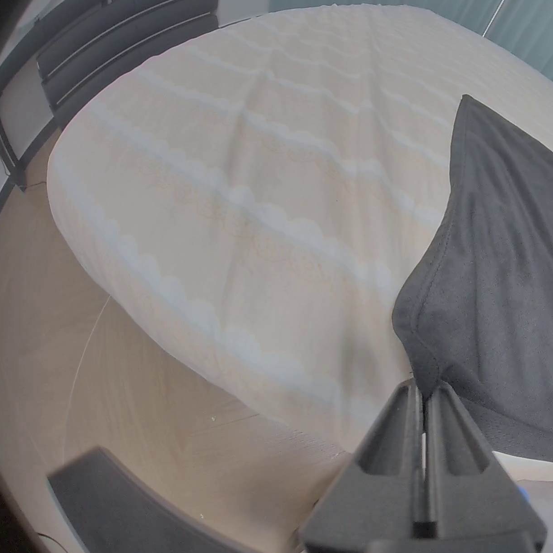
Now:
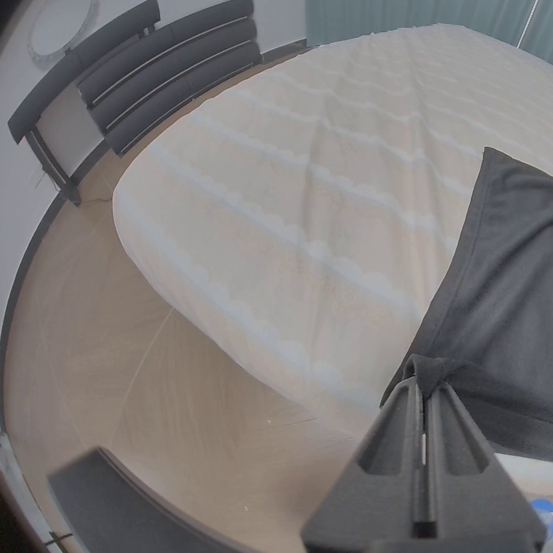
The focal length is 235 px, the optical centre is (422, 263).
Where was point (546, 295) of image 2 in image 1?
[504, 253]
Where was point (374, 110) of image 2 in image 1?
[324, 66]
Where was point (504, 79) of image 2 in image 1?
[464, 57]
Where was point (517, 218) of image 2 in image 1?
[471, 174]
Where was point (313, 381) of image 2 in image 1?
[225, 352]
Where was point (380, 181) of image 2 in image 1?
[321, 128]
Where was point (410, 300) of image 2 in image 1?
[344, 251]
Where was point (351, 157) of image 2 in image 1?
[291, 105]
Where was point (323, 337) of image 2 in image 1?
[236, 295]
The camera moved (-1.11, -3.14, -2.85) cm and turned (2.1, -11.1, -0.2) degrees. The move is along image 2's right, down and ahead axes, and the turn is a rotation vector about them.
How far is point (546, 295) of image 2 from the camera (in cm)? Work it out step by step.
Same point in image 1: (504, 253)
Lens distortion: too large to triangulate
Depth ≈ 20.6 cm
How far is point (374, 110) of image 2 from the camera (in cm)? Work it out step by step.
Same point in image 1: (324, 66)
Lens distortion: too large to triangulate
Depth ≈ 30.0 cm
